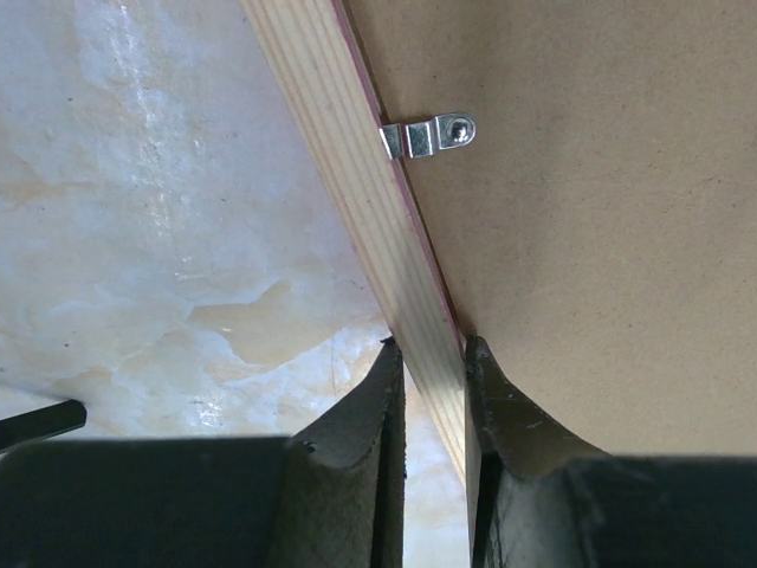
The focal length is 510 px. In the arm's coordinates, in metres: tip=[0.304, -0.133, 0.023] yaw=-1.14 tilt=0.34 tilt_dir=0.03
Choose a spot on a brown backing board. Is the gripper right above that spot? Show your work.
Brown backing board: at (675, 210)
Going straight down, the gripper lands at: (438, 347)
Error right in the picture ≈ 0.066 m
Error up in the picture ≈ 0.040 m
Picture right, in the arm's axes = (cos(yaw), sin(yaw)) = (cos(-1.14), sin(-1.14)) = (0.418, -0.909)
Picture up, in the arm's axes = (-sin(yaw), cos(yaw)) = (0.909, 0.418)
Move = error right × picture right + error up × picture up = 0.066 × (0.418, -0.909) + 0.040 × (0.909, 0.418) = (0.064, -0.043) m
New position = tip + move = (0.304, -0.133) + (0.064, -0.043) = (0.368, -0.176) m
Distance to move = √(0.064² + (-0.043)²) = 0.077 m
Lined up (within 0.02 m)? 0.077 ≥ 0.02, so no
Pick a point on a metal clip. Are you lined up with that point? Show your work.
Metal clip: at (414, 141)
Going straight down, the gripper lands at: (438, 347)
Error right in the picture ≈ -0.006 m
Error up in the picture ≈ 0.060 m
Picture right, in the arm's axes = (cos(yaw), sin(yaw)) = (cos(-1.14), sin(-1.14)) = (0.418, -0.909)
Picture up, in the arm's axes = (-sin(yaw), cos(yaw)) = (0.909, 0.418)
Move = error right × picture right + error up × picture up = -0.006 × (0.418, -0.909) + 0.060 × (0.909, 0.418) = (0.052, 0.031) m
New position = tip + move = (0.304, -0.133) + (0.052, 0.031) = (0.356, -0.102) m
Distance to move = √(0.052² + 0.031²) = 0.061 m
Lined up (within 0.02 m)? 0.061 ≥ 0.02, so no
